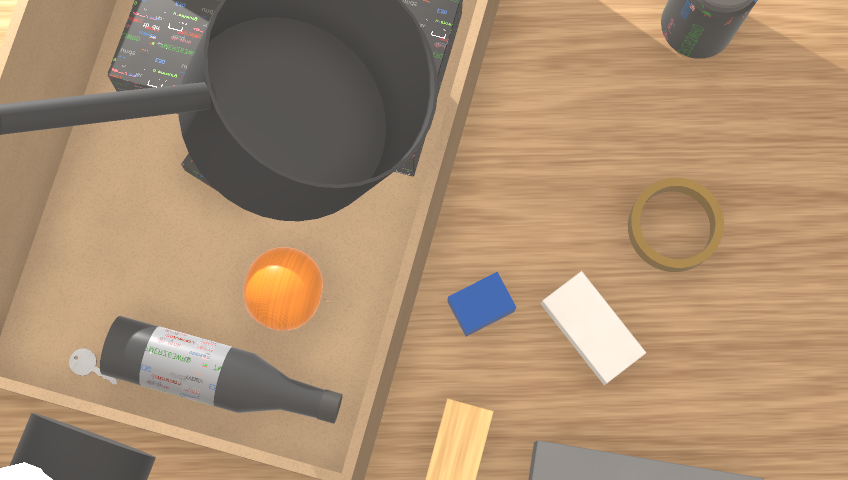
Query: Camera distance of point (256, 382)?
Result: 4.1 feet
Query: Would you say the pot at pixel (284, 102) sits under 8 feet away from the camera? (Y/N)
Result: Y
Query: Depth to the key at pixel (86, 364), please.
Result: 4.3 feet
